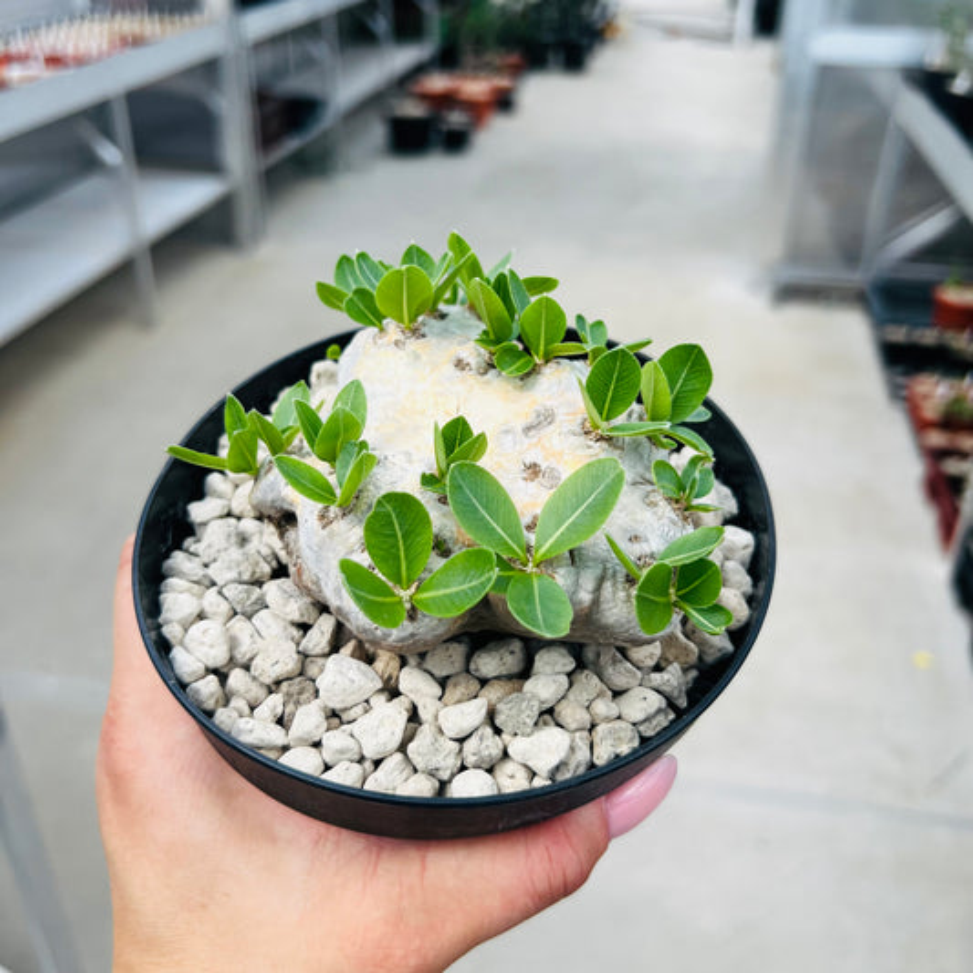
camera range to the white caudex @ <512, 455>: 319 millimeters.
depth at the pot rim @ <439, 800>: 292 millimeters.
width across the pot rim @ <439, 800>: 130 millimeters.
the black nursery pot @ <397, 807>_width: 132 millimeters.
true width of the white caudex @ <512, 455>: 96 millimeters.
